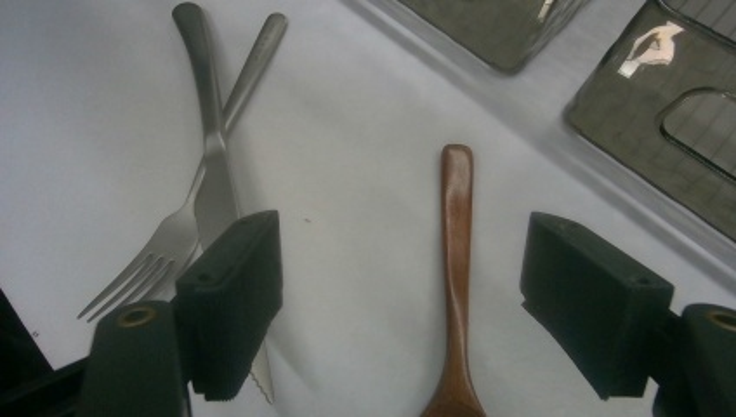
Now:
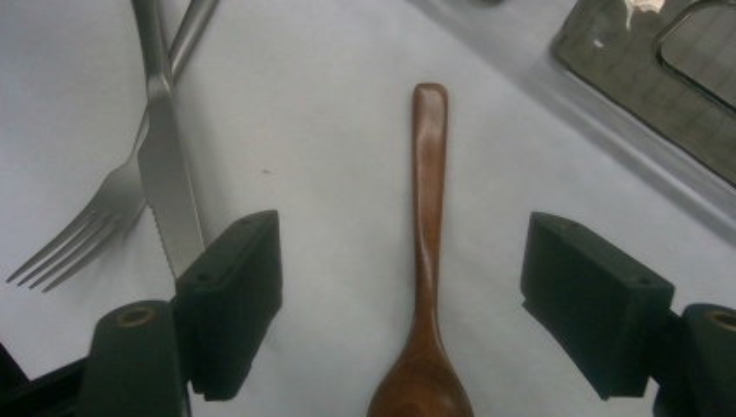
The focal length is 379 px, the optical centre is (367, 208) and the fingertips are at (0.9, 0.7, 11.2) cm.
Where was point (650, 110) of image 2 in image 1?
[655, 172]
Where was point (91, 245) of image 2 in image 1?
[147, 287]
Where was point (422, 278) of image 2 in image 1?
[453, 323]
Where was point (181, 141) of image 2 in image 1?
[234, 192]
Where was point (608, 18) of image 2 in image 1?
[614, 91]
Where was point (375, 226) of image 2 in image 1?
[409, 274]
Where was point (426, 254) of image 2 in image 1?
[456, 301]
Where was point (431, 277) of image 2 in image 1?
[461, 322]
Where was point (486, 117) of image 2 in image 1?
[508, 175]
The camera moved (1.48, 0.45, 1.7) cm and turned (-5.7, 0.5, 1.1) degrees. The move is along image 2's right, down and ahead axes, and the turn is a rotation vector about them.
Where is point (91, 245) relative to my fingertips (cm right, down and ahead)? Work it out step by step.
Same point in image 1: (147, 287)
Lens distortion: small
Corrected for the turn = (147, 287) rotated by (5.7, -0.5, -1.1) degrees = (147, 253)
Parallax in x = 147 − 91 = 56 px
Pixels from centre = 147 − 367 = -220 px
Depth = (focal length × move right − pixels from centre × move ahead) ÷ parallax = (379 × 1.48 − (-220) × 1.7) ÷ 56 = (560.92 − (-374)) ÷ 56 = 934.92 ÷ 56 = 16.7 cm
Right of the camera ≈ -12.3 cm
Down from the camera ≈ 1.7 cm
From the fingertips = (right, down, depth) − fingertips = (-12.3, 1.7, 16.7) − (0.9, 0.7, 11.2) = (-13.2, 1.0, 5.5) cm
Is that point where the fingertips would close? no
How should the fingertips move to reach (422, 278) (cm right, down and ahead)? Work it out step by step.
Same point in image 1: (453, 323)
Lens distortion: small
Corrected for the turn = (453, 323) rotated by (5.7, -0.5, -1.1) degrees = (449, 281)
Parallax in x = 449 − 422 = 27 px
Pixels from centre = 449 − 367 = 82 px
Depth = (focal length × move right − pixels from centre × move ahead) ÷ parallax = (379 × 1.48 − 82 × 1.7) ÷ 27 = (560.92 − 139.4) ÷ 27 = 421.52 ÷ 27 = 15.6 cm
Right of the camera = (x − centre x) × depth ÷ focal length = (422 − 367) × 15.6 ÷ 379 = 2.3 cm
Down from the camera = (y − centre y) × depth ÷ focal length = (278 − 208) × 15.6 ÷ 379 = 2.9 cm
From the fingertips = (right, down, depth) − fingertips = (2.3, 2.9, 15.6) − (0.9, 0.7, 11.2) = (1.4, 2.2, 4.4) cm
Is that point where the fingertips would close? no
